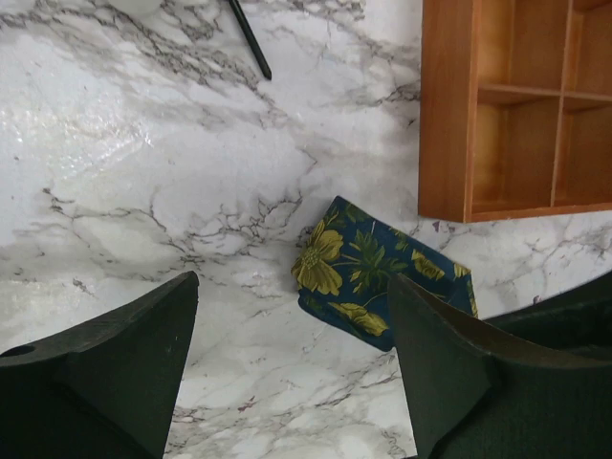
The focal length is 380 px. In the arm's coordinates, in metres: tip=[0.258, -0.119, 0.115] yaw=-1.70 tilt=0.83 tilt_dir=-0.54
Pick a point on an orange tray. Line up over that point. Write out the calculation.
Orange tray: pixel (445, 105)
Spot straight below the gripper: (236, 244)
Error right in the image: about 0.142 m
Error up in the image: about 0.092 m
Image right, in the arm's axes = (cos(yaw), sin(yaw)) = (cos(-1.70), sin(-1.70)) = (-0.129, -0.992)
Image up, in the arm's axes = (-sin(yaw), cos(yaw)) = (0.992, -0.129)
Move = error right * image right + error up * image up = 0.142 * (-0.129, -0.992) + 0.092 * (0.992, -0.129) = (0.073, -0.153) m
Goal = tip + move = (0.258, -0.119) + (0.073, -0.153) = (0.331, -0.272) m
Distance to move = sqrt(0.073^2 + (-0.153)^2) = 0.170 m
Already lined up (within 0.02 m)? 0.170 >= 0.02, so no
